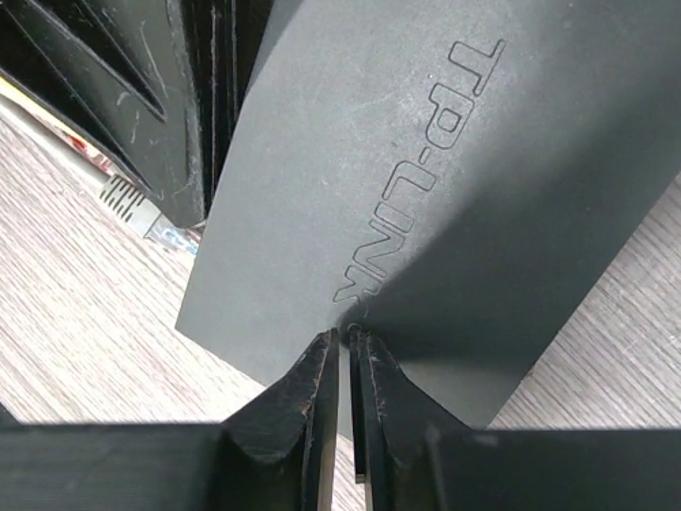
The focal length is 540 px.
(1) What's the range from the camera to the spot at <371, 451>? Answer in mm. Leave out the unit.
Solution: 84
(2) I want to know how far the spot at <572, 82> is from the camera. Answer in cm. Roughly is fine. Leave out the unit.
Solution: 12
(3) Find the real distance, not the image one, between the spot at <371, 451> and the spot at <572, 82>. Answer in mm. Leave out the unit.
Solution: 89
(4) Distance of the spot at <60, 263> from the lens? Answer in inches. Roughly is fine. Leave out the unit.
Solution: 9
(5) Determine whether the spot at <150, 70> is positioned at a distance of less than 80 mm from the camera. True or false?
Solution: False
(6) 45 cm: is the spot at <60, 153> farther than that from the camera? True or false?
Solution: False
